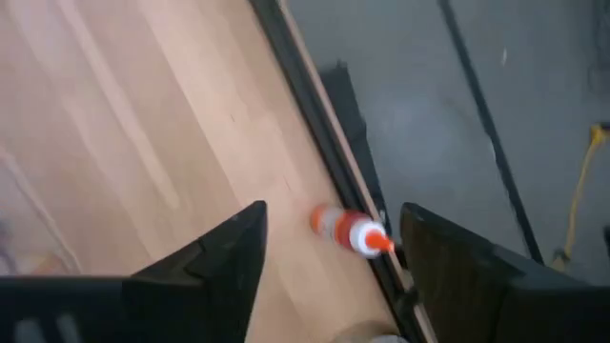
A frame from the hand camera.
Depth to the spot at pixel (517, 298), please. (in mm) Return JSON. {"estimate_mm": 57}
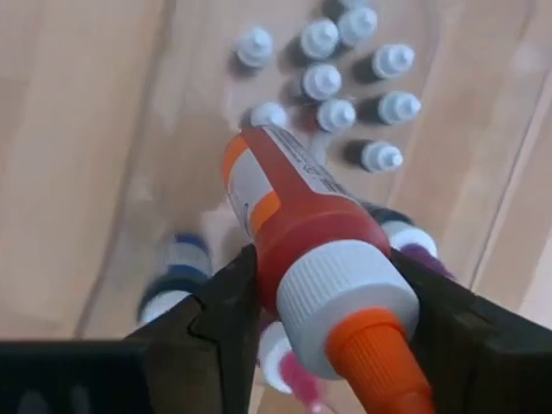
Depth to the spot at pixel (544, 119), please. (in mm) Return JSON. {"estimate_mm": 280}
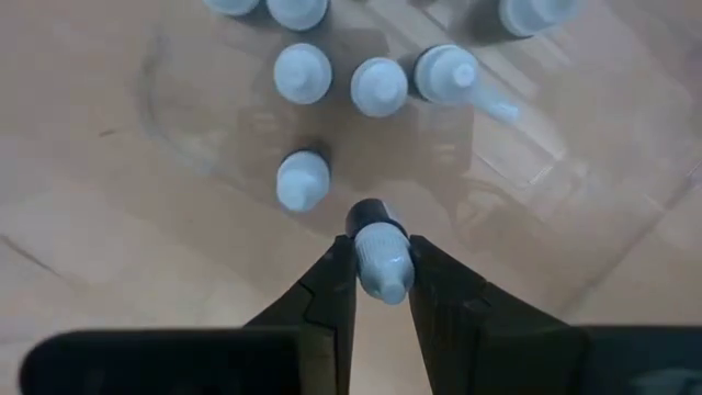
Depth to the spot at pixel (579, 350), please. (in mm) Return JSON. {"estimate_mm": 41}
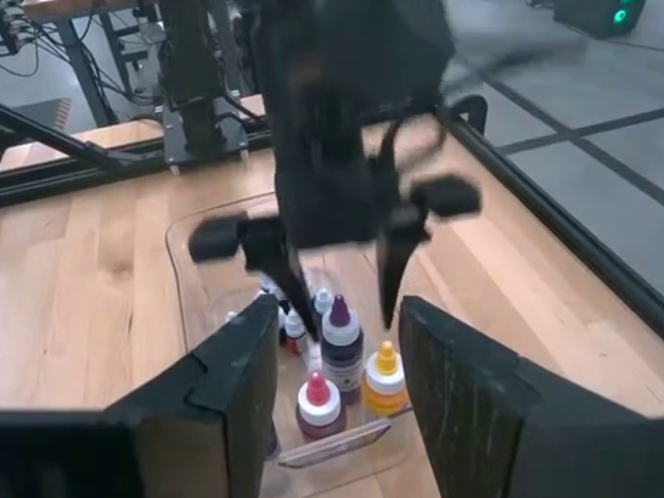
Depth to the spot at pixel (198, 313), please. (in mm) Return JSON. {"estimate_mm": 489}
